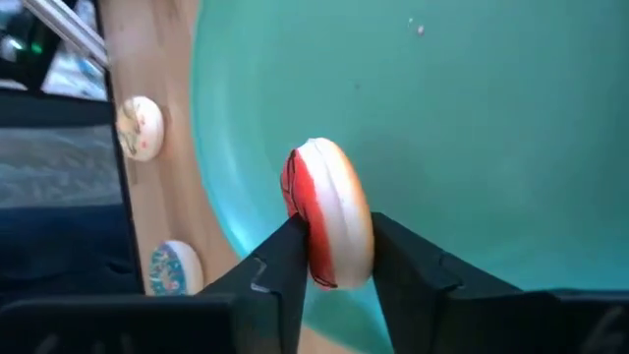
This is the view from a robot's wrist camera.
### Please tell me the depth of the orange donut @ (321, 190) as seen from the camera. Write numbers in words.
Ninety millimetres.

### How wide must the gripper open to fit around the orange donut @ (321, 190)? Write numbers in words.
Seventeen millimetres.

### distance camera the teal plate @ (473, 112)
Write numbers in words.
One hundred three millimetres.

